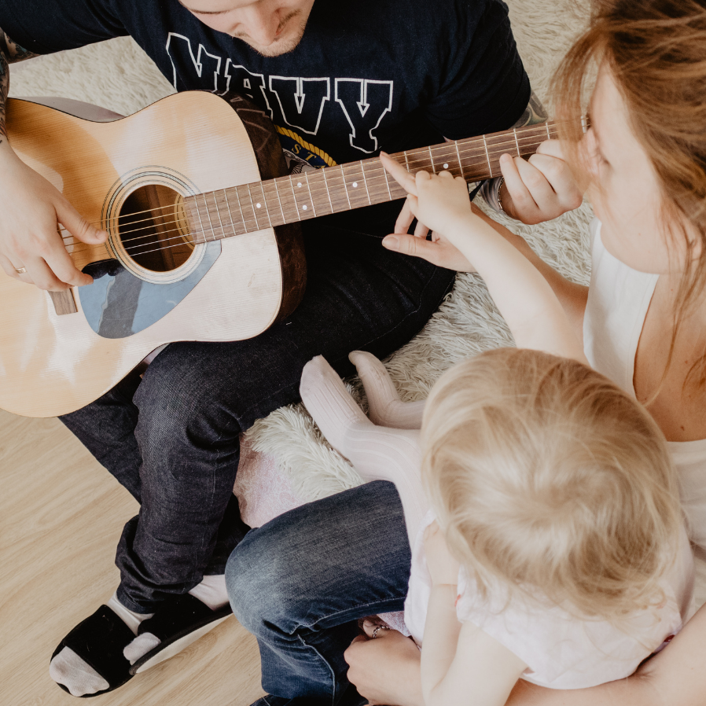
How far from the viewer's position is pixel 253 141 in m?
0.90

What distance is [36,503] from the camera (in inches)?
54.5

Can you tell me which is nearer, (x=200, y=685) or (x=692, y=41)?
(x=692, y=41)

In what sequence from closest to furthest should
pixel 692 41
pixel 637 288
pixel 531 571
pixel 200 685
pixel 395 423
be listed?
pixel 692 41 < pixel 531 571 < pixel 637 288 < pixel 395 423 < pixel 200 685

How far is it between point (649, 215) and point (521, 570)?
13.0 inches

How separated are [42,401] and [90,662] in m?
0.51

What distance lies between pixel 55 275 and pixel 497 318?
74 cm

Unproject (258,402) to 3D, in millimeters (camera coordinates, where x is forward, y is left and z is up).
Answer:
(1029, 159, -83)

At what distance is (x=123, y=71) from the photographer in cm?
144

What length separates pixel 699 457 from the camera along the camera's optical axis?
62cm

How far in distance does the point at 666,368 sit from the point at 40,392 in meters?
0.93

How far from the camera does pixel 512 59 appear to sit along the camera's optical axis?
0.89 metres

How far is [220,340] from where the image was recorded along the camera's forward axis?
97cm

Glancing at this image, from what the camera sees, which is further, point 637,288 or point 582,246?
point 582,246

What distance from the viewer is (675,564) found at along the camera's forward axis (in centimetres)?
61

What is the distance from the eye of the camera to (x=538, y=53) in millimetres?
1221

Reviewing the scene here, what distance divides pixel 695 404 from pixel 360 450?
0.51 metres

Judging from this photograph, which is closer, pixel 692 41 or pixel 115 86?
pixel 692 41

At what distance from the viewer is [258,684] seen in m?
1.25

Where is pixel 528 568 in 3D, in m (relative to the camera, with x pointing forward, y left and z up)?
(0.54, -0.16, -0.19)

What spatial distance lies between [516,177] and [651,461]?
1.35 ft

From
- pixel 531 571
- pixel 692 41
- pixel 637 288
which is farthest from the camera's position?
pixel 637 288

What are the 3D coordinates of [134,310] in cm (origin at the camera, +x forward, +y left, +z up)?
(97, 34, 7)
